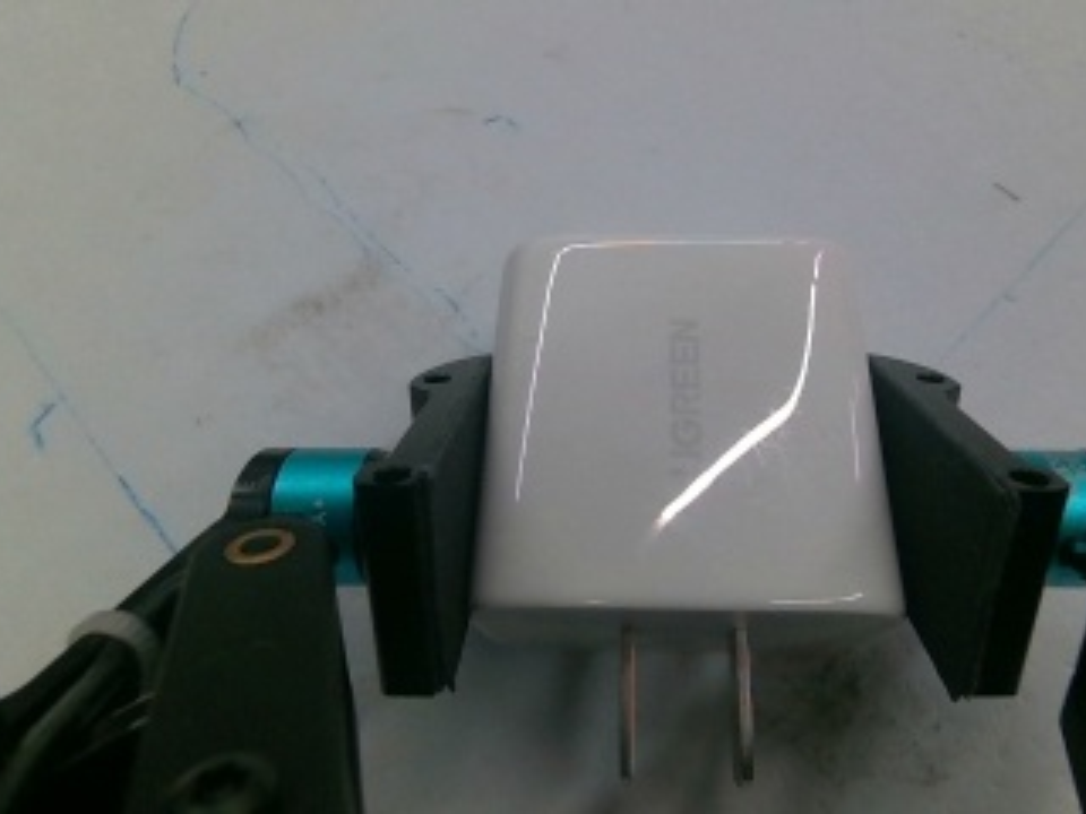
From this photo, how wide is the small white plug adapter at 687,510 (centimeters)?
Around 4.4cm

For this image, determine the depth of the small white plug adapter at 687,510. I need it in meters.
Around 0.079m

